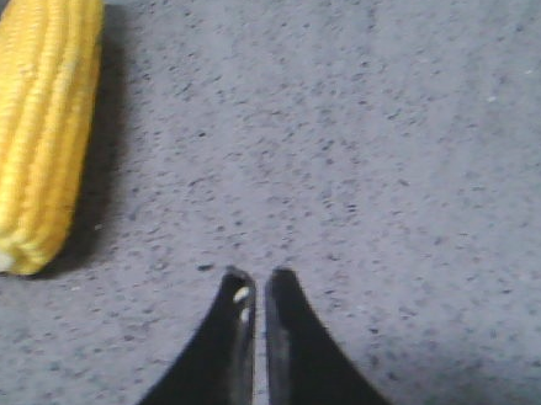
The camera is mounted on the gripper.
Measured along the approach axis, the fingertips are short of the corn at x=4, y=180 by 96mm.
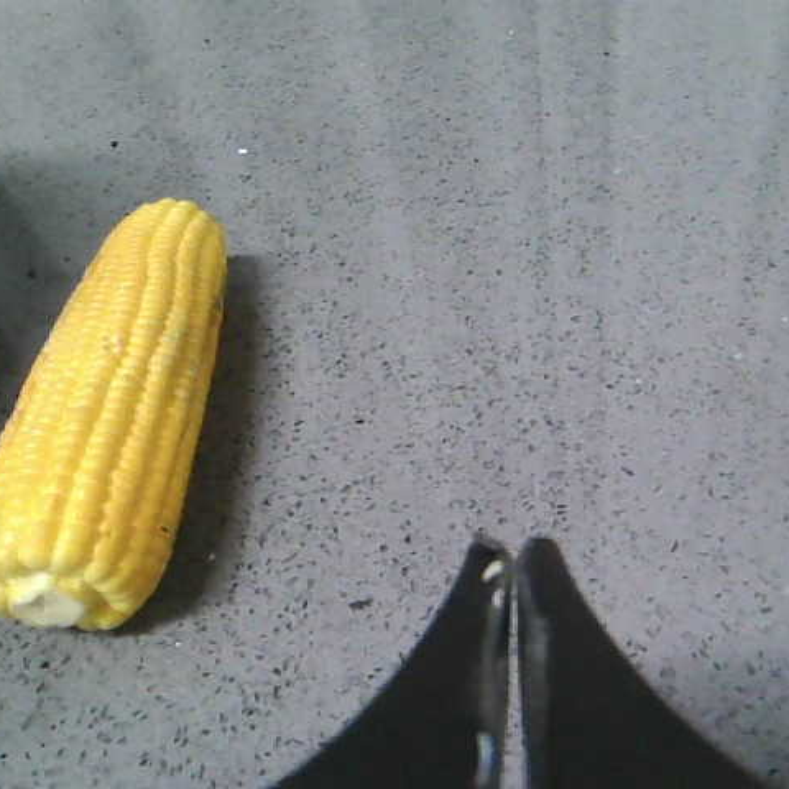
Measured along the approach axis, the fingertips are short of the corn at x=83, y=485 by 85mm.
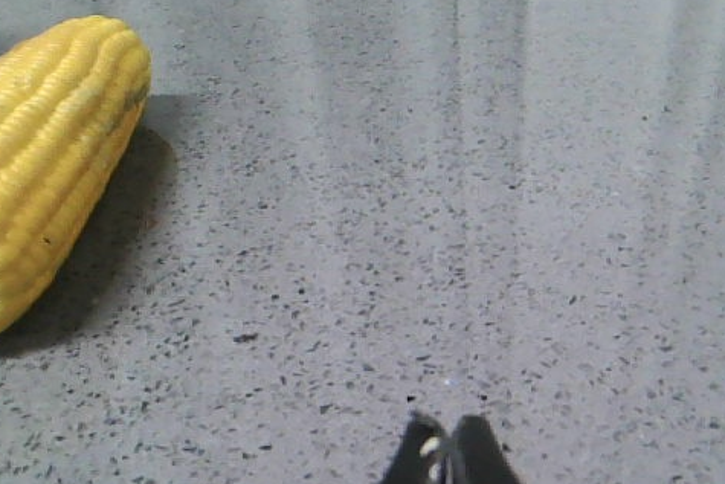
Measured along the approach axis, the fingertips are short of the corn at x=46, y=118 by 121mm.
